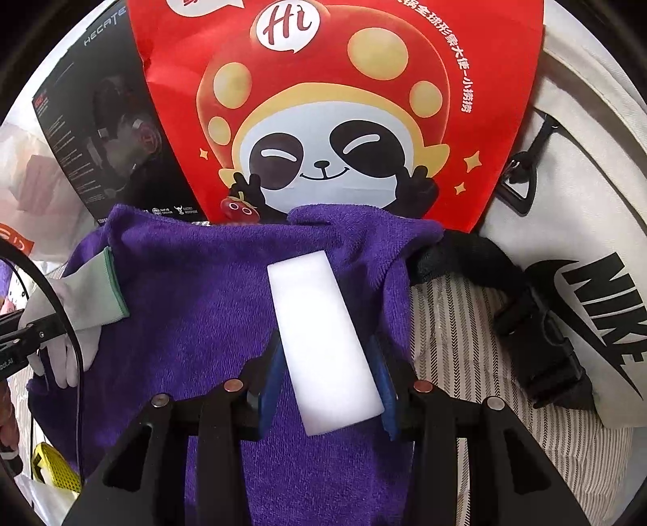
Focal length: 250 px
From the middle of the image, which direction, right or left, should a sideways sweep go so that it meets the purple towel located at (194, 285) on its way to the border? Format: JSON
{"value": "left"}
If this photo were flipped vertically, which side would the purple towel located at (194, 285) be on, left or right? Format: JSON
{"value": "left"}
